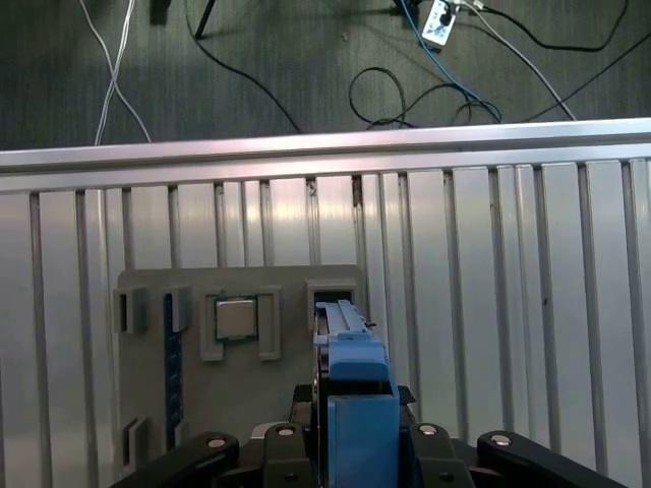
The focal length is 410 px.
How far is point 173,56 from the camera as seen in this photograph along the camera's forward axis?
1.19 meters

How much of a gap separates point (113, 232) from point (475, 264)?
1.035 ft

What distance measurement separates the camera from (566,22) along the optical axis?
121.3cm

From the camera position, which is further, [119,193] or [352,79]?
[352,79]

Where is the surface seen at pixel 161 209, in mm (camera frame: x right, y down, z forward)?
(-140, -33, 348)

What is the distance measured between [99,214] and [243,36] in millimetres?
1033

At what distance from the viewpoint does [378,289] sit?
34.9cm

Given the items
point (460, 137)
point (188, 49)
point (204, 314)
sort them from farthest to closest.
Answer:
point (188, 49), point (460, 137), point (204, 314)

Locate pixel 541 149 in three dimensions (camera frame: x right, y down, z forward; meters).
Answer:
(0.192, -0.087, 0.351)

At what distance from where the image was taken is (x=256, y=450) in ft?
0.36

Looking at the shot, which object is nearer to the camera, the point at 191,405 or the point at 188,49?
the point at 191,405

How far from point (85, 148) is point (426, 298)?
322mm

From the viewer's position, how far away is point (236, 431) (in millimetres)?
335

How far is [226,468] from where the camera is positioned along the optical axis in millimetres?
102

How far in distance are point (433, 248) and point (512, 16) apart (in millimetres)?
1210

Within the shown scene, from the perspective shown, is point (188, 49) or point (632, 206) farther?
point (188, 49)

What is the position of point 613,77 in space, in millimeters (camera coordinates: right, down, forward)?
(888, -522, 1218)

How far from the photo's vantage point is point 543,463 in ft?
0.32

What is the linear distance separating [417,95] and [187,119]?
26.95 inches

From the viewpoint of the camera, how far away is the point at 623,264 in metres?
0.35

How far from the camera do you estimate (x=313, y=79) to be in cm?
119.0

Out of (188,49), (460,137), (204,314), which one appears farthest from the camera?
(188,49)

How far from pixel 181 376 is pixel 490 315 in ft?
0.88
